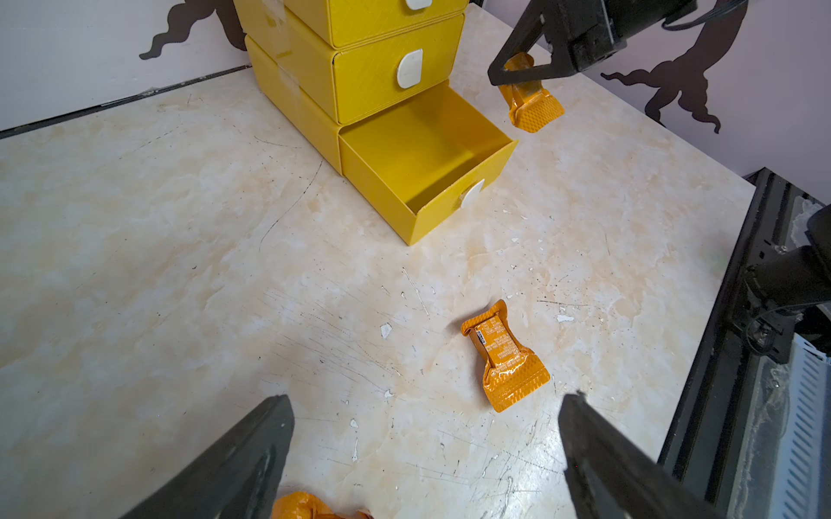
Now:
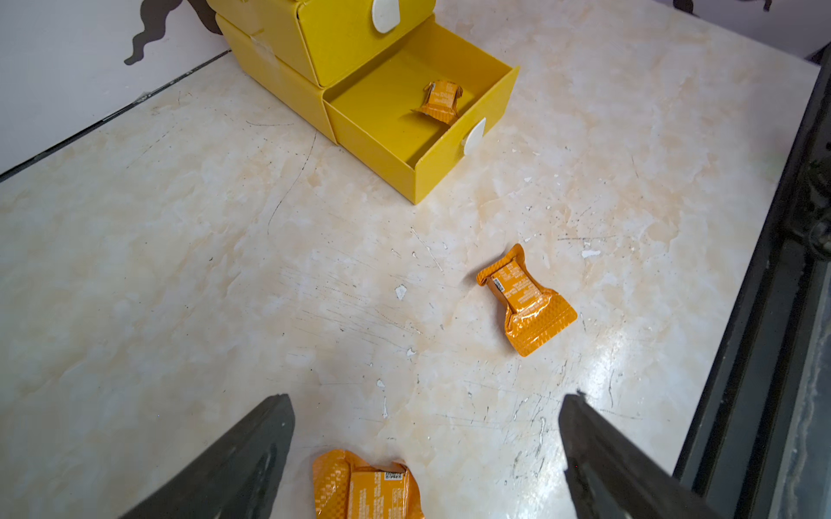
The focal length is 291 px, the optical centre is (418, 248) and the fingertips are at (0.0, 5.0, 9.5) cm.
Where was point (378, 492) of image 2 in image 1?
out of view
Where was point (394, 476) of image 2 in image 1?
out of view
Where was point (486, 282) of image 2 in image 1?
[469, 332]
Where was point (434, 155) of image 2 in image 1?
[436, 204]
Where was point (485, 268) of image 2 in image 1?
[469, 319]
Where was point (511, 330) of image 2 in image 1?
[488, 384]
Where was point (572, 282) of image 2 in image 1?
[547, 344]
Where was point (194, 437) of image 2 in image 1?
[140, 463]
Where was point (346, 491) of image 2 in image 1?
out of view
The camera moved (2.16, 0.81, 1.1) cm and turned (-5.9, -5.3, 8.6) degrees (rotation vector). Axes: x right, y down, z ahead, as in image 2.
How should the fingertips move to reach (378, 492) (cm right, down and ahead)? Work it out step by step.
Match in image 1: out of view, so can't triangulate
Estimated depth: about 20.6 cm
Right of the camera: about -2.9 cm
Down from the camera: about 16.2 cm
From the fingertips = (right, down, depth) - fingertips = (-2.9, 16.2, 20.6) - (0.0, 5.0, 9.5) = (-2.9, 11.2, 11.1) cm
Between the fingers? no
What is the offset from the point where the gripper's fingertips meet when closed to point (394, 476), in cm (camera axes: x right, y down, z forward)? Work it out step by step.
Match in image 1: out of view, so can't triangulate
Estimated depth: about 21.1 cm
Right of the camera: about -1.8 cm
Down from the camera: about 15.5 cm
From the fingertips = (right, down, depth) - fingertips = (-1.8, 15.5, 21.1) - (0.0, 5.0, 9.5) = (-1.8, 10.5, 11.6) cm
Between the fingers? no
